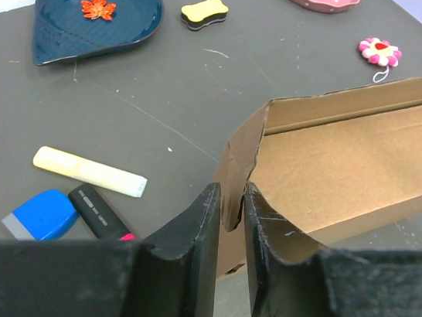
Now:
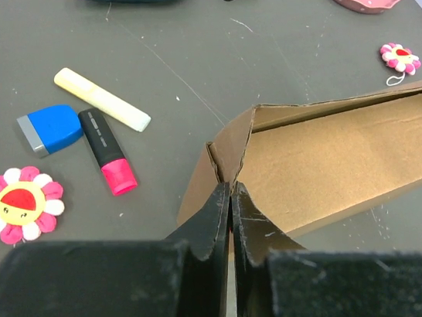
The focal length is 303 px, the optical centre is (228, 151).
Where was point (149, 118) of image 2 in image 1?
[145, 180]
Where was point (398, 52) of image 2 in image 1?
[377, 46]
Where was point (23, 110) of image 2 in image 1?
[6, 205]
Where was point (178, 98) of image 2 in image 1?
[170, 149]
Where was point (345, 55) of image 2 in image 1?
[326, 60]
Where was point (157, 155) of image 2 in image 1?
[163, 218]
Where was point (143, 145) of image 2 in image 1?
[145, 212]
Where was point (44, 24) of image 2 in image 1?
[9, 101]
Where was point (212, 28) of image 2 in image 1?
[187, 64]
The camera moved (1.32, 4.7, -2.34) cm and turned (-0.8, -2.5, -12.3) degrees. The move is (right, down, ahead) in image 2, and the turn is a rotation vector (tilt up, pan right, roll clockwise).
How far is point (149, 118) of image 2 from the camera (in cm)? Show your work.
Same point in image 1: (145, 180)
Lens distortion: small
Corrected for the turn = (145, 180) rotated by (0.8, 2.5, 12.3) degrees = (155, 159)
Disparity in y = 159 − 118 = 41 px
Pixels from centre = 159 − 151 = 8 px
Depth = (focal length × move down − pixels from centre × move ahead) / disparity = (303 × 4.7 − 8 × (-2.34)) / 41 = (1424.1 − (-18.72)) / 41 = 1442.82 / 41 = 35.2 cm
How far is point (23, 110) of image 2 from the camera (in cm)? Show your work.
Same point in image 1: (6, 205)
Lens distortion: small
Corrected for the turn = (6, 205) rotated by (0.8, 2.5, 12.3) degrees = (20, 154)
Disparity in y = 154 − 110 = 44 px
Pixels from centre = 154 − 151 = 3 px
Depth = (focal length × move down − pixels from centre × move ahead) / disparity = (303 × 4.7 − 3 × (-2.34)) / 44 = (1424.1 − (-7.02)) / 44 = 1431.12 / 44 = 32.5 cm
